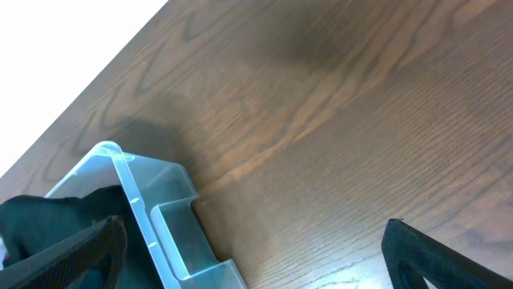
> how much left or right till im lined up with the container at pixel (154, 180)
left by 129 millimetres
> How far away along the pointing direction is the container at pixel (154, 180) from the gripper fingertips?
about 211 millimetres
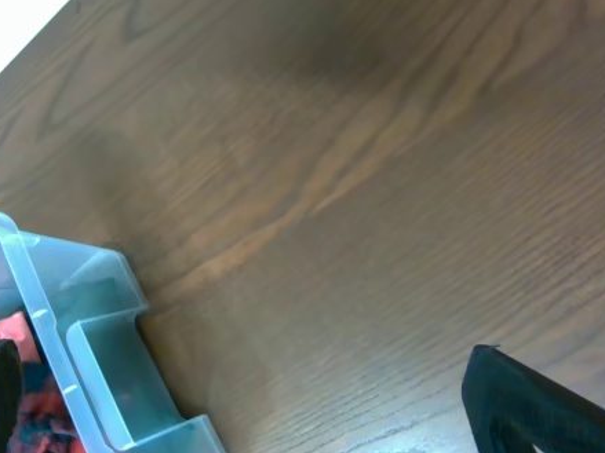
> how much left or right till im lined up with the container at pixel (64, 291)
left by 128 millimetres
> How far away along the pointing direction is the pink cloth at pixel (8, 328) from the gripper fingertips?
about 232 millimetres
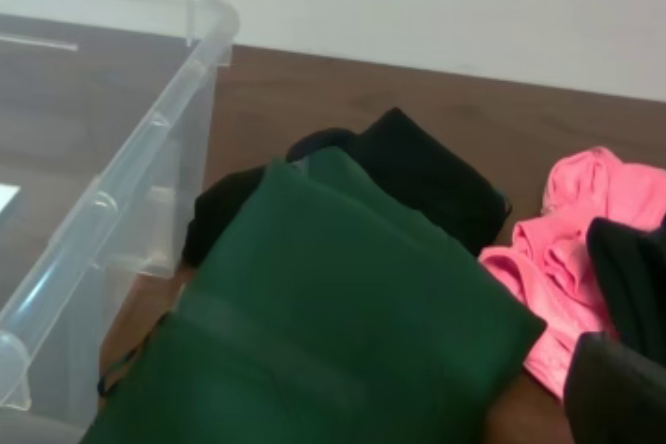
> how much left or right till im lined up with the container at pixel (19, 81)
left by 153 millimetres
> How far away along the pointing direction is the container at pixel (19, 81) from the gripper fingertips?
about 283 millimetres
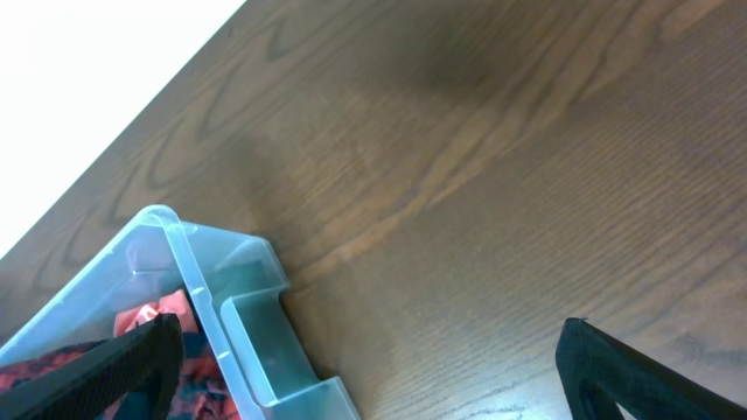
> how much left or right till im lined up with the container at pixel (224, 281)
left by 123 millimetres
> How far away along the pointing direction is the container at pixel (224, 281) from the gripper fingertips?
about 189 millimetres
